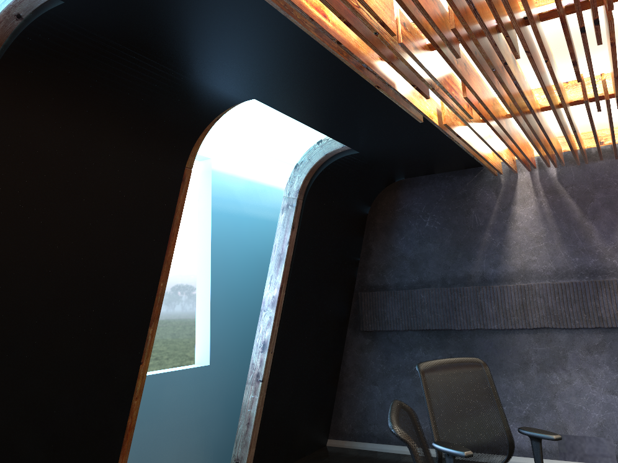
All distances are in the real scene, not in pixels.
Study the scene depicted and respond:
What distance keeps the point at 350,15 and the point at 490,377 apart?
2564mm

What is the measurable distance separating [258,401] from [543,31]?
413cm

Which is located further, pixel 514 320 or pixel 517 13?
pixel 514 320

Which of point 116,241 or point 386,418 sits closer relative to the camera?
point 116,241

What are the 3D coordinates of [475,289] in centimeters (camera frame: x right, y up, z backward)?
(183, -62, -613)

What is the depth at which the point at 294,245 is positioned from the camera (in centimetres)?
557

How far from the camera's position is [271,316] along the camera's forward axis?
550 centimetres

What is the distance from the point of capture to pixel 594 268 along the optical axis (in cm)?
558

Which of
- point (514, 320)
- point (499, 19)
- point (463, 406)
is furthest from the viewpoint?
point (514, 320)

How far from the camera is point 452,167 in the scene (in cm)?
615

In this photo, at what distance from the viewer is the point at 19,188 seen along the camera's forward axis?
301cm

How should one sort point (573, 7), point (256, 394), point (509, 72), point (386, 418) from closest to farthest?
point (573, 7) → point (509, 72) → point (256, 394) → point (386, 418)

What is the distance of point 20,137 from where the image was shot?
294 centimetres

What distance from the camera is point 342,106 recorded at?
4.01m

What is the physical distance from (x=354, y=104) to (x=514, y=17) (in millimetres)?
1586

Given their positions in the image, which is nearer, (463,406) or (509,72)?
(509,72)

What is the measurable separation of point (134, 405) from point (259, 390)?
1.60 meters

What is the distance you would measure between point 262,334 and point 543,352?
286 cm

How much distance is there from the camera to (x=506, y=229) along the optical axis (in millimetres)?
6035

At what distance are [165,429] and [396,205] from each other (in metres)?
3.49

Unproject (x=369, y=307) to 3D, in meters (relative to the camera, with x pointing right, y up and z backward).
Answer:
(0.73, -0.89, -6.75)

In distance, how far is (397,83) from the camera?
3.46 meters

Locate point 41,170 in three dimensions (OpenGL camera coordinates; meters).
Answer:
(-1.53, 0.35, -3.09)
